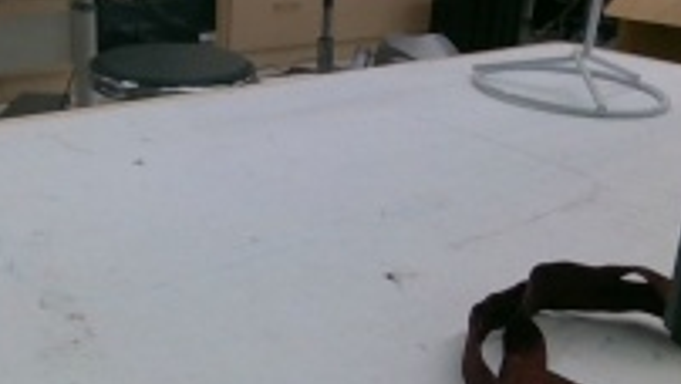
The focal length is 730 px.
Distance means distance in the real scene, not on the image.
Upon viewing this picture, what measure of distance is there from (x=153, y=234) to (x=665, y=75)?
499 millimetres

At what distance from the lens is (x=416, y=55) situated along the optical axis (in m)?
2.509

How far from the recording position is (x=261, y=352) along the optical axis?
23.0cm

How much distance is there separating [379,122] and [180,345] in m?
0.257

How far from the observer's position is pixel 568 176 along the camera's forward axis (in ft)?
1.302

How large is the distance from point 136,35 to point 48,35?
788 mm

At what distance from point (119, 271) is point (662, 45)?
2.265 metres

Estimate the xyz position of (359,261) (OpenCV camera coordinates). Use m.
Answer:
(0.006, 0.027, 0.292)

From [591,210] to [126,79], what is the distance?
1.029 meters

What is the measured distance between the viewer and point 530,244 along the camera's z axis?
1.047 ft

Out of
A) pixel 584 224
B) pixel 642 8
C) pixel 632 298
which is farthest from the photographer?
pixel 642 8

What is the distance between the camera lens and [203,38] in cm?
291.9

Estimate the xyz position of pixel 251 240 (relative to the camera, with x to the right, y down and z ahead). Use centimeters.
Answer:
(-3.8, 2.0, 30.0)

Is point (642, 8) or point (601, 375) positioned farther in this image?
point (642, 8)

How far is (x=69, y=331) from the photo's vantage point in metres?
0.229

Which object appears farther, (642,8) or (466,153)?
(642,8)

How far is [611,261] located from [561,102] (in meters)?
0.240

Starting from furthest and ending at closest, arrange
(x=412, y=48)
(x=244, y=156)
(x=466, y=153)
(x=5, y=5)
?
1. (x=412, y=48)
2. (x=5, y=5)
3. (x=466, y=153)
4. (x=244, y=156)

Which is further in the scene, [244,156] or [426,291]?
[244,156]

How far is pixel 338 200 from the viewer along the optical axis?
0.344m

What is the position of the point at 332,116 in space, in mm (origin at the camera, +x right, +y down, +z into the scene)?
(-7, -49, 466)

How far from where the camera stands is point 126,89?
1239 mm

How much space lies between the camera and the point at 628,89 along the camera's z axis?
590 millimetres
